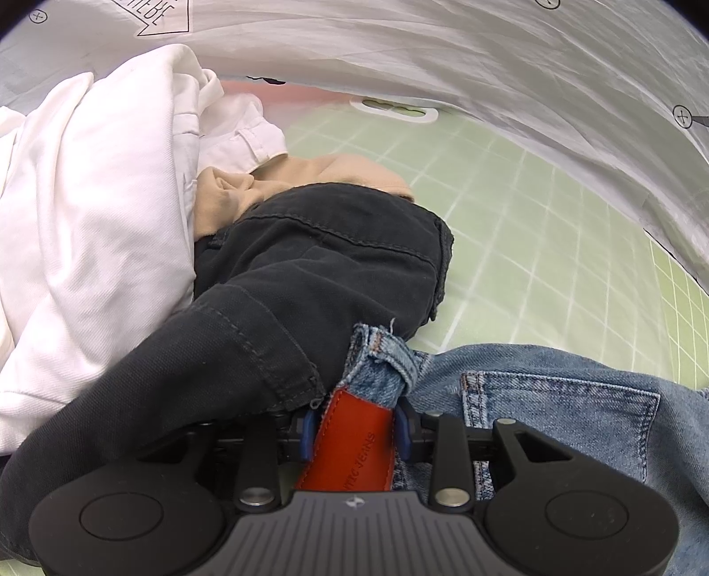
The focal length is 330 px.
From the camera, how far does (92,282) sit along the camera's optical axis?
63mm

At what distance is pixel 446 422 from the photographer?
0.090 metres

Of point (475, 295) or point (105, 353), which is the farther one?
point (475, 295)

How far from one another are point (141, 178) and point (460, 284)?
0.555 ft

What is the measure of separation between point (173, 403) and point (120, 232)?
0.165 feet

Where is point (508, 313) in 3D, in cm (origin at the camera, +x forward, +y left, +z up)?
(18.0, -8.9, -0.3)

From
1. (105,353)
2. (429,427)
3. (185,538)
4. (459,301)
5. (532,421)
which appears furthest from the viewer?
(459,301)

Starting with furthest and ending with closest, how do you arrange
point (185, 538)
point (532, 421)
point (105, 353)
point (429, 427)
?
point (532, 421)
point (429, 427)
point (105, 353)
point (185, 538)

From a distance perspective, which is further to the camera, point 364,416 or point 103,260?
point 364,416

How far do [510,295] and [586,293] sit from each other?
0.073 metres

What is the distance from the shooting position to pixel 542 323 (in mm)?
179

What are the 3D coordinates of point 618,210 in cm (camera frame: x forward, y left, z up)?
(25.3, -27.8, 10.6)

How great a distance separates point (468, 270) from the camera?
19.1 centimetres

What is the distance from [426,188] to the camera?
221mm

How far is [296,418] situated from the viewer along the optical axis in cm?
9.4

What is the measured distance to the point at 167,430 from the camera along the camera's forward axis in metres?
0.075

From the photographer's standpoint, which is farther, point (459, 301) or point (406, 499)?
point (459, 301)

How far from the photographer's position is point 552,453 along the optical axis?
0.069 metres

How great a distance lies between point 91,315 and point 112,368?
1.5 centimetres

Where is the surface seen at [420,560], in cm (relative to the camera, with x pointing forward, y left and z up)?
(3.9, -1.0, -4.0)

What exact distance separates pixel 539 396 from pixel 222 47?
39.9 cm

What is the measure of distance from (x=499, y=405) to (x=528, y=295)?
0.286 feet

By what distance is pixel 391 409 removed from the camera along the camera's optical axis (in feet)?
0.370
